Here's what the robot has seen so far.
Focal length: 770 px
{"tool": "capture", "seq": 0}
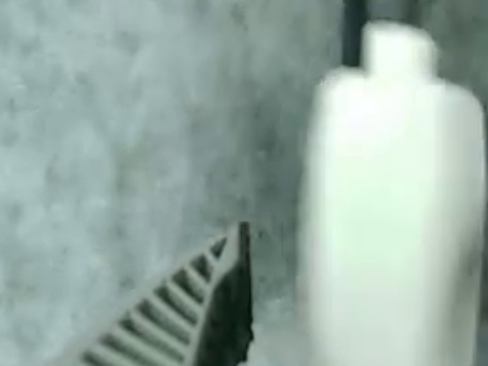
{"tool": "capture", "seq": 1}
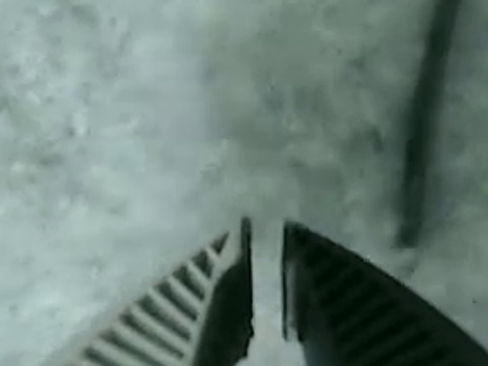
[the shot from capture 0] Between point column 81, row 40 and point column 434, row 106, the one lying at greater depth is point column 81, row 40.
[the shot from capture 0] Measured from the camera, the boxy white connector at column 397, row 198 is 10.6 centimetres away.
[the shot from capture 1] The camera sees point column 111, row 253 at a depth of 13.2 centimetres.
